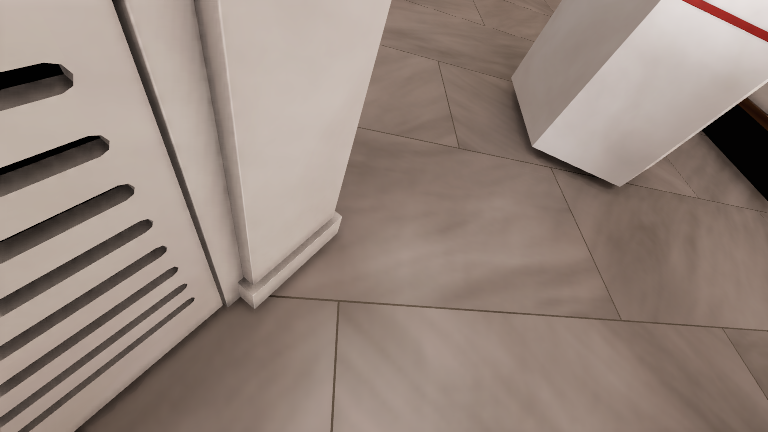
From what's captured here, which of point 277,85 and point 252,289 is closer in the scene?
point 277,85

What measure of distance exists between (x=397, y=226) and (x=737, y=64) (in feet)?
3.377

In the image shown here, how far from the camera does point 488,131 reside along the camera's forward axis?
49.58 inches

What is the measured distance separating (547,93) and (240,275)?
4.021 feet

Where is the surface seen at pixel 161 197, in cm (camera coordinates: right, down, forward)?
(-22.5, -1.9, 31.7)

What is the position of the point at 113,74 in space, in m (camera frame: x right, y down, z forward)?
(-0.185, -0.097, 0.215)

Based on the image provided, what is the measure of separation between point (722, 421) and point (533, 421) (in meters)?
0.565

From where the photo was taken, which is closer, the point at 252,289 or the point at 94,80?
the point at 94,80

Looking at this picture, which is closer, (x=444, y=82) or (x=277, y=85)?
(x=277, y=85)

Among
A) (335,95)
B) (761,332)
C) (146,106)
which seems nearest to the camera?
(146,106)

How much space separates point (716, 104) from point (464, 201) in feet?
2.609

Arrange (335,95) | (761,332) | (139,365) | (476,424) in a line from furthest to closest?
(761,332)
(476,424)
(139,365)
(335,95)

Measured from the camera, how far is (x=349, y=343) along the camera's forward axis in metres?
0.650

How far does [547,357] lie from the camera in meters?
0.760

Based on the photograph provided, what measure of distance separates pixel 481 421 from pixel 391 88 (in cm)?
111.5

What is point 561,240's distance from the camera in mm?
1013

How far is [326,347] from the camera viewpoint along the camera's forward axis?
2.077 ft

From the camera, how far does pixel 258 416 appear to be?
540 mm

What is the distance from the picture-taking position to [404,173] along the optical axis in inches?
38.76

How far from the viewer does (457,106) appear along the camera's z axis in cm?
130.1

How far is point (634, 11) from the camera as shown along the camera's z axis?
2.896ft

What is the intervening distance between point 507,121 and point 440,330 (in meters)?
1.000

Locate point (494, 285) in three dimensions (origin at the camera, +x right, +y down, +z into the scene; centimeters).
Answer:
(29.6, 18.6, 83.7)
